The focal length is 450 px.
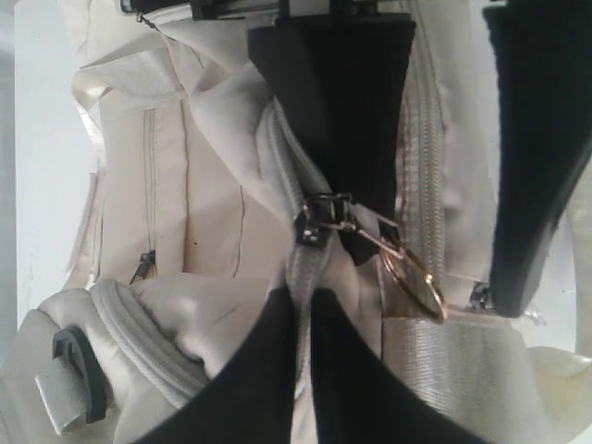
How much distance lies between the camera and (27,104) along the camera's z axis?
637 millimetres

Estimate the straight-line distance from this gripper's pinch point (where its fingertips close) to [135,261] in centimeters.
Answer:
30.3

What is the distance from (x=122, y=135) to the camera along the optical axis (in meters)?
0.434

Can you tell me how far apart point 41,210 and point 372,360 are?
0.579 m

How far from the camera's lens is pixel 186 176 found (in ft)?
1.295

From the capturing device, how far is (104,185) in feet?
1.424

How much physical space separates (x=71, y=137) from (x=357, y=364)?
1.799 feet

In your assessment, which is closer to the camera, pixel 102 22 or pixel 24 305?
pixel 102 22

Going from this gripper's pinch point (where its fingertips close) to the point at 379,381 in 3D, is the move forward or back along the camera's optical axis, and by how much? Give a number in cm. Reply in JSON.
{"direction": "back", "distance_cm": 4.4}

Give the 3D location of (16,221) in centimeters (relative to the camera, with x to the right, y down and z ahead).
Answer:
(-36.2, 2.6, 59.9)

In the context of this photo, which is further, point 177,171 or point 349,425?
point 177,171

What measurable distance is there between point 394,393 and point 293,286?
4.3 centimetres

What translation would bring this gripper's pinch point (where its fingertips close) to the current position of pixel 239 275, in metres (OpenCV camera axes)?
(-0.043, 0.023, 0.218)

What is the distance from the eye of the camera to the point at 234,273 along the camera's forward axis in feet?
1.117

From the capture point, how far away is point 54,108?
585 millimetres

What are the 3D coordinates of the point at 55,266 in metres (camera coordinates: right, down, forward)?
(-0.267, 0.073, 0.515)

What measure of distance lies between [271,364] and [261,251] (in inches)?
9.76

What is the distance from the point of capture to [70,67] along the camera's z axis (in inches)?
22.63

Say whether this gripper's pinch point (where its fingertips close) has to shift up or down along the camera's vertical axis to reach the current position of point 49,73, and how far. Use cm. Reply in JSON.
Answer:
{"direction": "up", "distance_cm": 20.1}

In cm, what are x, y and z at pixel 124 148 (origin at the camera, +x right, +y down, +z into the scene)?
(-15.9, -5.0, 42.9)

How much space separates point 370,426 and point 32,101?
2.280ft

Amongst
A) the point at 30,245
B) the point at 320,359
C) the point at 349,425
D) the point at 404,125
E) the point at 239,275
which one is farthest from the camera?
the point at 30,245

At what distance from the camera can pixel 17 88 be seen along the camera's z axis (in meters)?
0.665

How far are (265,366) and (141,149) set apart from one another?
14.76 inches

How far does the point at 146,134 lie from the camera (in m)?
0.422

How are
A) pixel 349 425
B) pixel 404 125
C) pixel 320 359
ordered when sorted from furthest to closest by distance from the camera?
pixel 404 125, pixel 320 359, pixel 349 425
